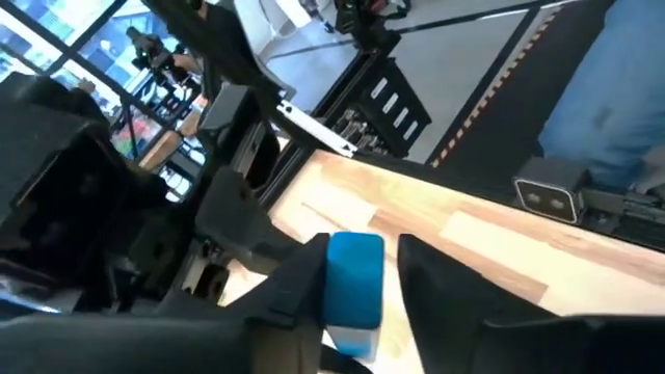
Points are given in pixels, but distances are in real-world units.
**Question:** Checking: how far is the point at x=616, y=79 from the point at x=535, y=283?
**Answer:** 53.3cm.

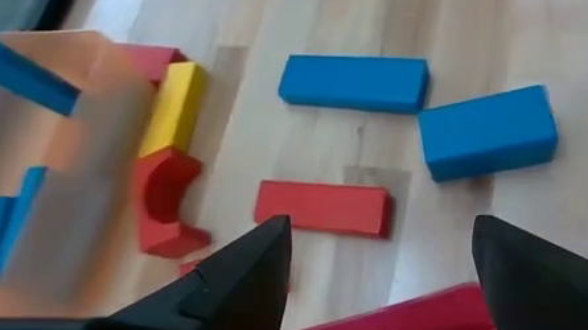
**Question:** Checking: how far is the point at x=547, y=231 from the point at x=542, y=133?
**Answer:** 4.8cm.

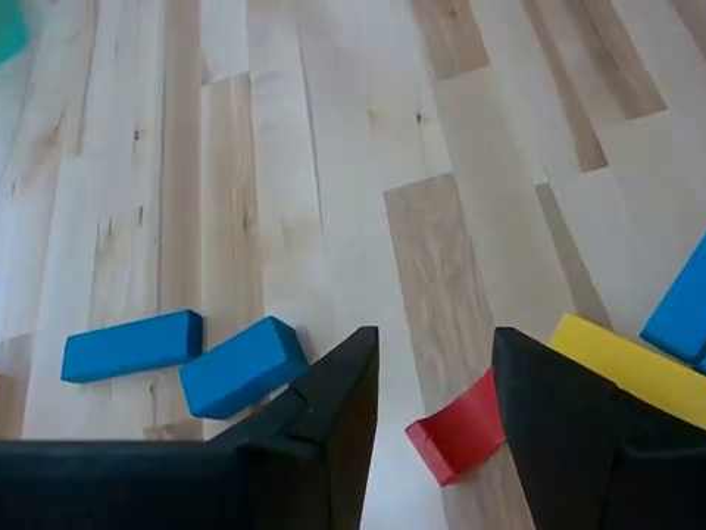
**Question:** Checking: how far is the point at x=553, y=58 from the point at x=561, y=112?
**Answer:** 4.5cm.

